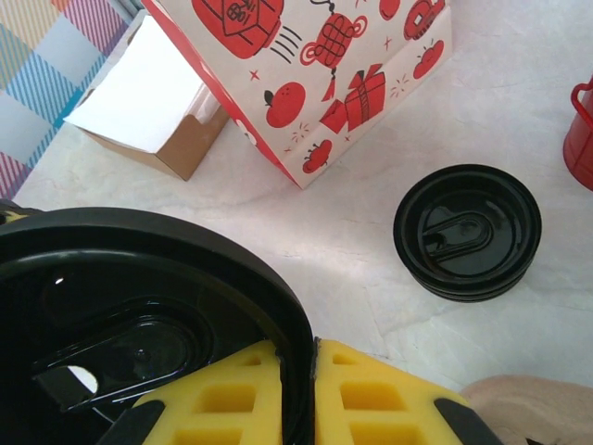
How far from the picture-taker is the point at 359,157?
14.38 inches

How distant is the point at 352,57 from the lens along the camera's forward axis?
292mm

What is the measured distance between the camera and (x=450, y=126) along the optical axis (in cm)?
34.1

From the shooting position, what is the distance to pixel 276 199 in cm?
38.3

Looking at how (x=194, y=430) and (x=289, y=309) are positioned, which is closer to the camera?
(x=194, y=430)

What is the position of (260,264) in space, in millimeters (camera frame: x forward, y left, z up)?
(80, 7, -9)

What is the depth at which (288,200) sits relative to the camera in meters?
0.376

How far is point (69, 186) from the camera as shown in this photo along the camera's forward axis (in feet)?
1.763

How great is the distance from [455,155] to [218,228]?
0.811 ft

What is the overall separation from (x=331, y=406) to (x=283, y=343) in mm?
21

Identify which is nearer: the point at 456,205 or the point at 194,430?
the point at 194,430

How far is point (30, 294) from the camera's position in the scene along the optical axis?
0.292ft

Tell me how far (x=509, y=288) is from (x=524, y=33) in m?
0.265

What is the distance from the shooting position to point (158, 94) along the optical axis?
1.463 ft

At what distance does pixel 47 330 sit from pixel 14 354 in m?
0.010

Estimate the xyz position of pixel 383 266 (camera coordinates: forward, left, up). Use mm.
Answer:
(310, -78, -36)

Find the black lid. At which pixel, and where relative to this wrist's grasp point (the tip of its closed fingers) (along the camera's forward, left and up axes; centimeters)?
[140,324], offset (0.6, 4.3, 0.7)

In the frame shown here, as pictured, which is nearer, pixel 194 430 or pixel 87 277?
pixel 194 430
